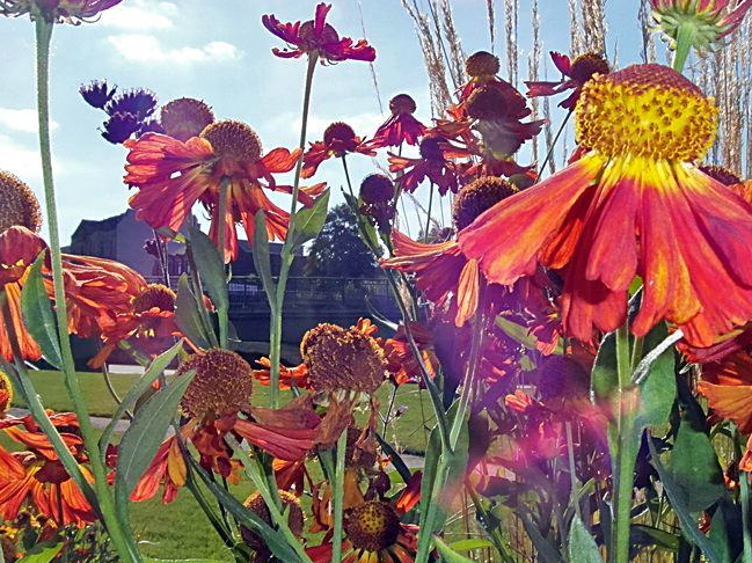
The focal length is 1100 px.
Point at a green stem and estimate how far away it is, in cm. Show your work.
Pixel: (287, 250)
Opposite edges: (274, 407), (312, 52)
Apparent size = √((312 - 274)² + (407 - 52)²) = 357 px
Real size ≈ 9.4 cm
Distance = focal length · real size / apparent size = 1100 · 9.4 / 357 = 29.0 cm
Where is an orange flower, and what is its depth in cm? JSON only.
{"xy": [639, 218], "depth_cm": 20.5}
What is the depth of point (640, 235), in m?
0.20
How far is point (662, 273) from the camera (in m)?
0.19
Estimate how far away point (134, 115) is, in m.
0.40
